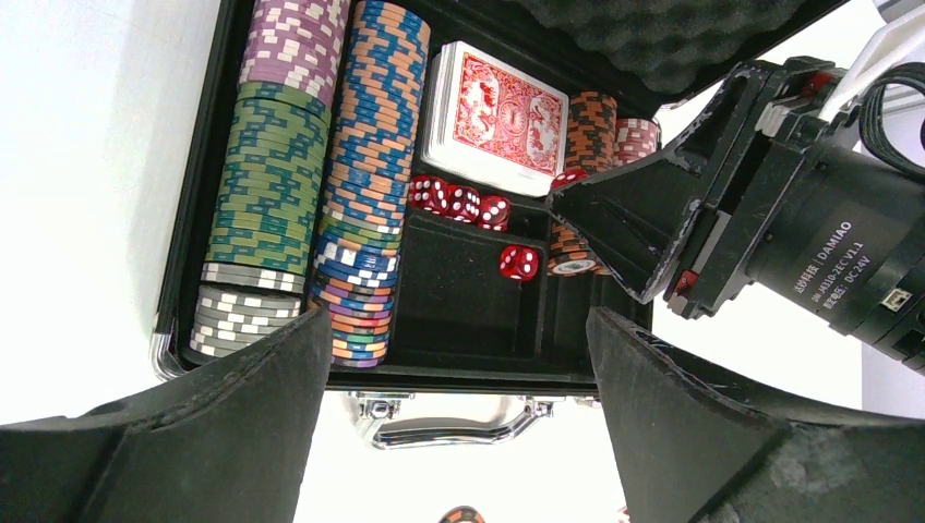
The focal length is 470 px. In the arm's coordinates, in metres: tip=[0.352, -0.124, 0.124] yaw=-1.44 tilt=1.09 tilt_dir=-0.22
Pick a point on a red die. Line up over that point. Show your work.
Red die: at (464, 195)
Where the gripper would land: (372, 317)
Offset right in the image: about 0.058 m
Offset up in the image: about 0.066 m
Image right, in the arm's axes = (cos(yaw), sin(yaw)) = (cos(-1.44), sin(-1.44)) = (0.130, -0.991)
Image up, in the arm's axes = (-sin(yaw), cos(yaw)) = (0.991, 0.130)
Move = offset right * image right + offset up * image up = 0.058 * (0.130, -0.991) + 0.066 * (0.991, 0.130) = (0.073, -0.049) m
Goal = tip + move = (0.352, -0.124) + (0.073, -0.049) = (0.425, -0.173) m
Length of the move = sqrt(0.073^2 + (-0.049)^2) = 0.088 m
Lined up already (within 0.02 m)? 0.088 >= 0.02, so no
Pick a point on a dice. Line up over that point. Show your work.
Dice: at (518, 266)
Where the gripper would land: (372, 317)
Offset right in the image: about 0.103 m
Offset up in the image: about 0.030 m
Image right, in the arm's axes = (cos(yaw), sin(yaw)) = (cos(-1.44), sin(-1.44)) = (0.130, -0.991)
Image up, in the arm's axes = (-sin(yaw), cos(yaw)) = (0.991, 0.130)
Move = offset right * image right + offset up * image up = 0.103 * (0.130, -0.991) + 0.030 * (0.991, 0.130) = (0.043, -0.098) m
Goal = tip + move = (0.352, -0.124) + (0.043, -0.098) = (0.395, -0.222) m
Length of the move = sqrt(0.043^2 + (-0.098)^2) = 0.107 m
Lined up already (within 0.02 m)? 0.107 >= 0.02, so no
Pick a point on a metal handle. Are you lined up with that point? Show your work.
Metal handle: at (380, 403)
Where the gripper would land: (372, 317)
Offset right in the image: about 0.011 m
Offset up in the image: about -0.041 m
Image right, in the arm's axes = (cos(yaw), sin(yaw)) = (cos(-1.44), sin(-1.44)) = (0.130, -0.991)
Image up, in the arm's axes = (-sin(yaw), cos(yaw)) = (0.991, 0.130)
Move = offset right * image right + offset up * image up = 0.011 * (0.130, -0.991) + (-0.041) * (0.991, 0.130) = (-0.039, -0.016) m
Goal = tip + move = (0.352, -0.124) + (-0.039, -0.016) = (0.313, -0.140) m
Length of the move = sqrt((-0.039)^2 + (-0.016)^2) = 0.042 m
Lined up (within 0.02 m)? 0.042 >= 0.02, so no
